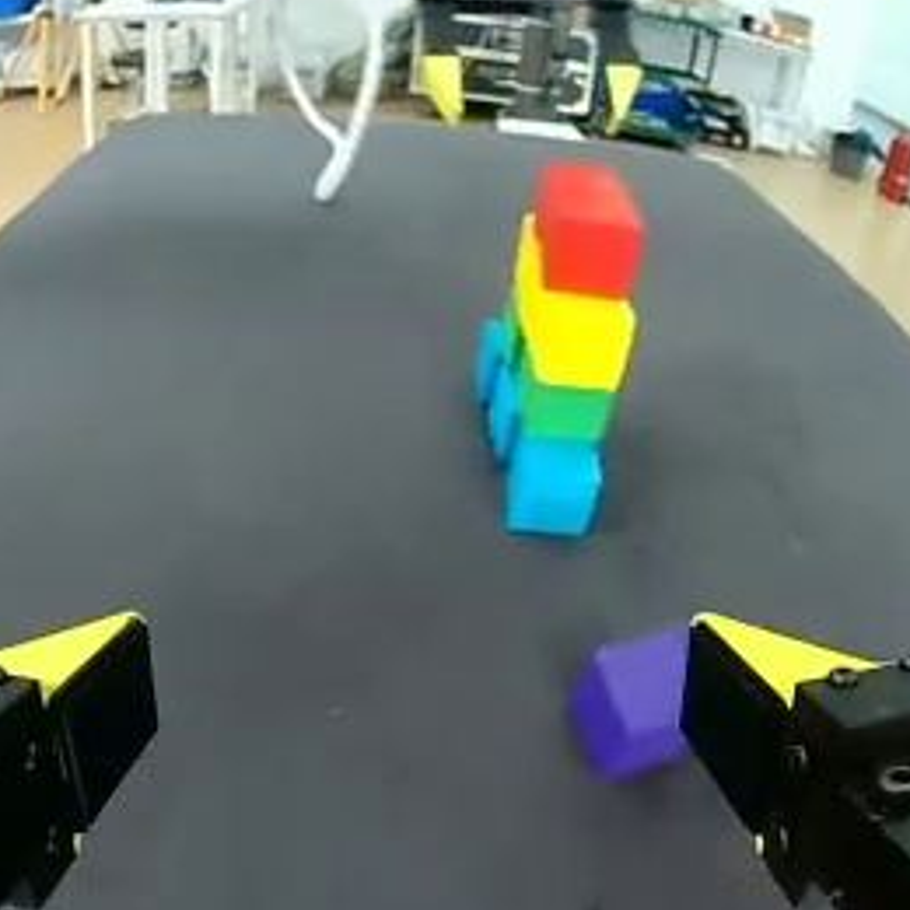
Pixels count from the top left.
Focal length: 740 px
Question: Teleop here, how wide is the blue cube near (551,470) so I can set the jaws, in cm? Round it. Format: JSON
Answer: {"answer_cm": 3}

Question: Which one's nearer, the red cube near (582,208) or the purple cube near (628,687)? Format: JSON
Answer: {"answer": "purple cube"}

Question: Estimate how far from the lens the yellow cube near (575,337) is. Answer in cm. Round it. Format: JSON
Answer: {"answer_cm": 26}

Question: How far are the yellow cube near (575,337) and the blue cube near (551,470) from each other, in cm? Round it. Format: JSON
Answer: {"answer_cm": 5}

